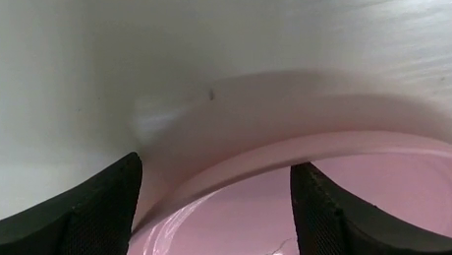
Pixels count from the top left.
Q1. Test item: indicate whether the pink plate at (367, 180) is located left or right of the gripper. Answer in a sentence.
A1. Compared with the jaws, the pink plate at (367, 180) is off to the right.

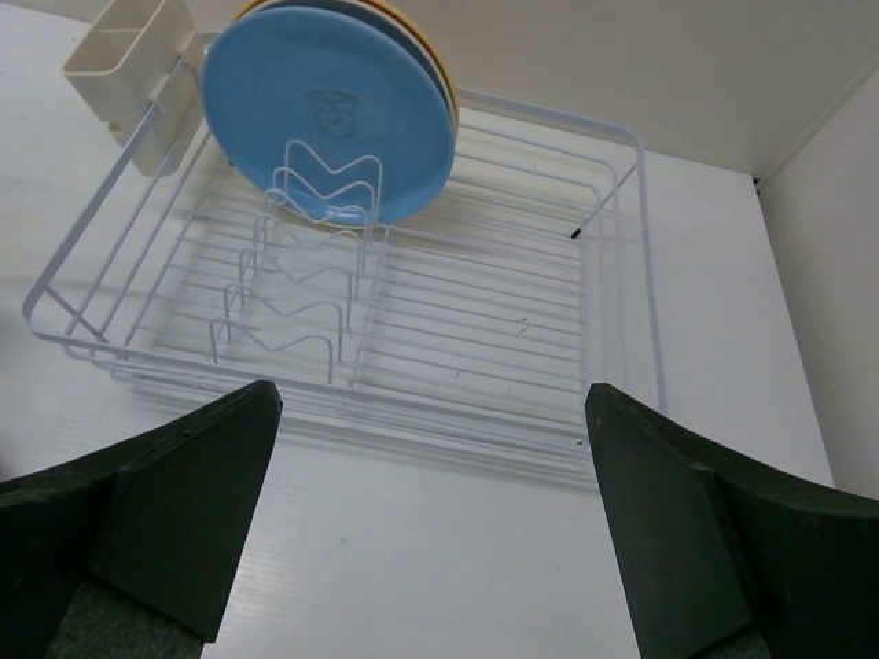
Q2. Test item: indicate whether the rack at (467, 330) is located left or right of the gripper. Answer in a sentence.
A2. Compared with the jaws, the rack at (467, 330) is off to the right.

